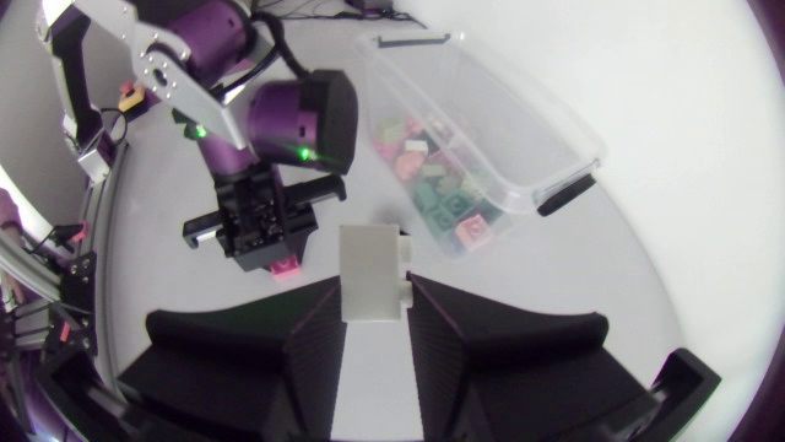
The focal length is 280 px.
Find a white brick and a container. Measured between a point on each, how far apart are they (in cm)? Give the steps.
White brick: at (371, 270), depth ≈ 10.1 cm
Container: at (515, 136), depth ≈ 34.2 cm
Gap in the image plane ≈ 22.2 cm
Depth gap = 34.2 − 10.1 = 24.1 cm
Distance = √(gap in the image plane² + depth gap²) = √(22.2² + 24.1²) = 32.8 cm
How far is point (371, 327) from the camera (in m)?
0.281
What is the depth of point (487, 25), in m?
0.581
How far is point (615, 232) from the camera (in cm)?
38.1
